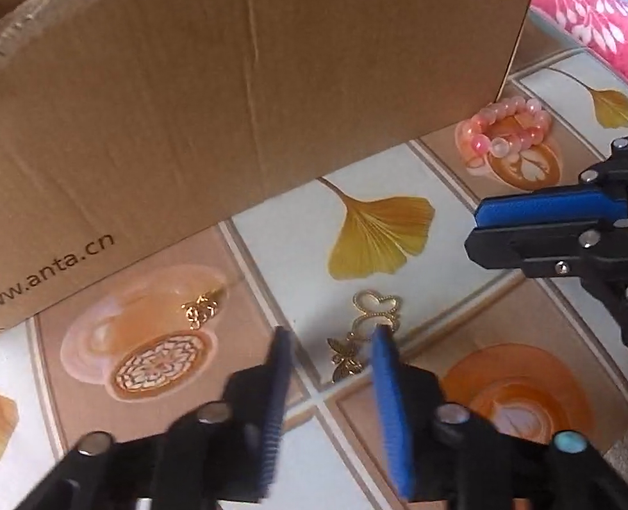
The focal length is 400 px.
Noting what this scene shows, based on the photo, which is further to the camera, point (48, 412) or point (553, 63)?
point (553, 63)

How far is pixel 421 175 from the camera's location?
16.9 cm

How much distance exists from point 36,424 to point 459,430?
0.481ft

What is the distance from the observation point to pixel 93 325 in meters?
0.14

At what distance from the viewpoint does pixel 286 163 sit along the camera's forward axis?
0.15 meters

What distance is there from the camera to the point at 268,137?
5.28 inches

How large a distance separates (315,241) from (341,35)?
0.08 meters

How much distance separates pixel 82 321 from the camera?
137 millimetres

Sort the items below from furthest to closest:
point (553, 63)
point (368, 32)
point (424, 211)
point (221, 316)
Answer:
1. point (553, 63)
2. point (424, 211)
3. point (221, 316)
4. point (368, 32)

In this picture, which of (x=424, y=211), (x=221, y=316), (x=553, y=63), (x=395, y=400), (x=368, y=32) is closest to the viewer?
(x=395, y=400)

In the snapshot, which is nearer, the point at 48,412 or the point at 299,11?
the point at 299,11

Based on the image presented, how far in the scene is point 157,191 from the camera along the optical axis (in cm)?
12.7

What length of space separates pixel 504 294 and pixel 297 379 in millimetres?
82

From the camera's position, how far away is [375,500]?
104 millimetres

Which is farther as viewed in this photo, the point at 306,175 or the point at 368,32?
the point at 306,175

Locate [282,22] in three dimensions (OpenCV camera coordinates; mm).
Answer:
(-9, -65, 98)

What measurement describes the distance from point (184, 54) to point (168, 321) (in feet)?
0.30

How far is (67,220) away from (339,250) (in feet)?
0.33

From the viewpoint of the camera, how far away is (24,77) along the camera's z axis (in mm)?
70

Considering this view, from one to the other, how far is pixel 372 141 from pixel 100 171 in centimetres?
11.1

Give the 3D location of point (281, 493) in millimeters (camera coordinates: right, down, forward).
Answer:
(-10, 74, 106)

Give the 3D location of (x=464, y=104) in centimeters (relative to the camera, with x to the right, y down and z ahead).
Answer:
(7.5, -7.4, 17.6)

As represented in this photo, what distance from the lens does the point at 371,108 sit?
14.8 cm
